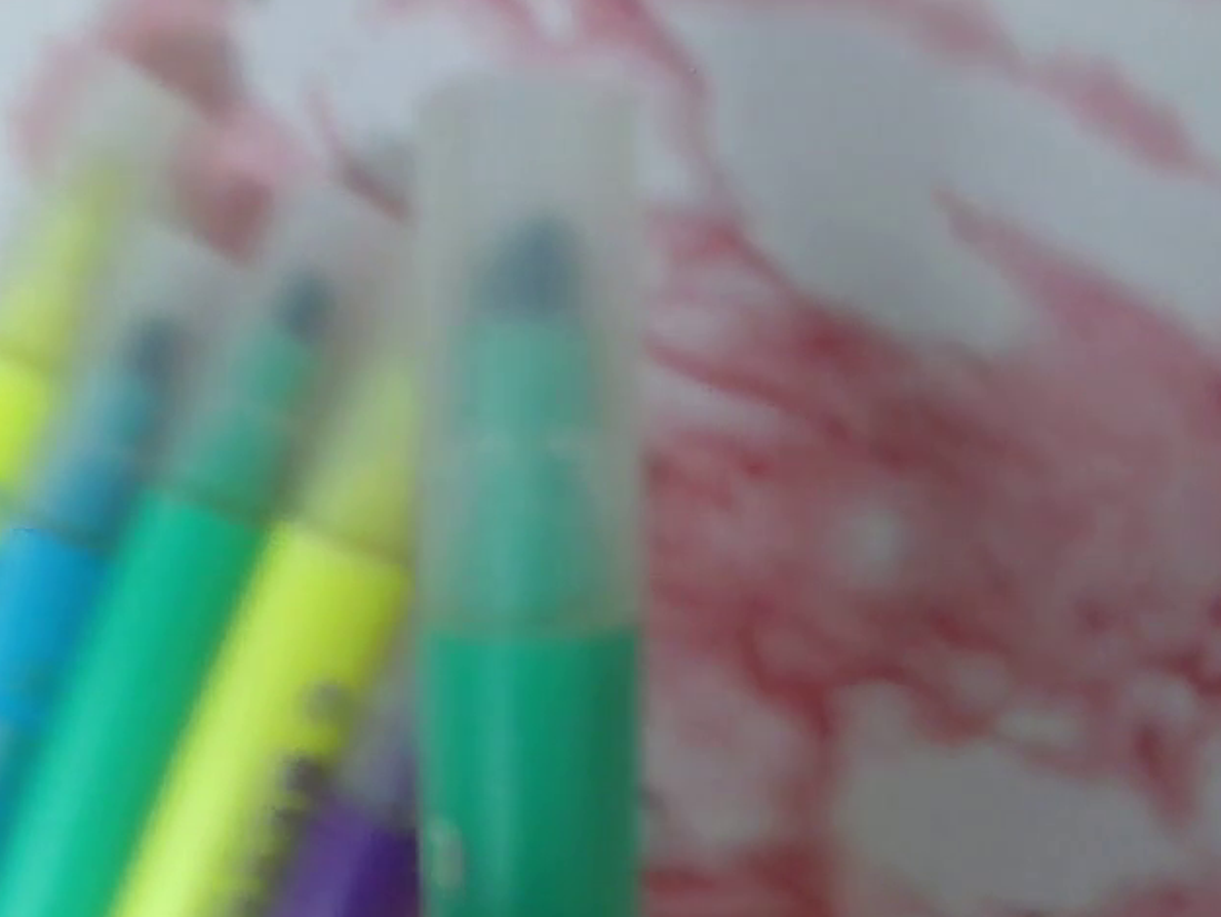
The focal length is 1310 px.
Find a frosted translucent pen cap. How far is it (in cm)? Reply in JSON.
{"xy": [527, 160], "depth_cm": 8.3}
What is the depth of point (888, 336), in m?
0.132
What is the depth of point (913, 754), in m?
0.128
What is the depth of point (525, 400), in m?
0.081
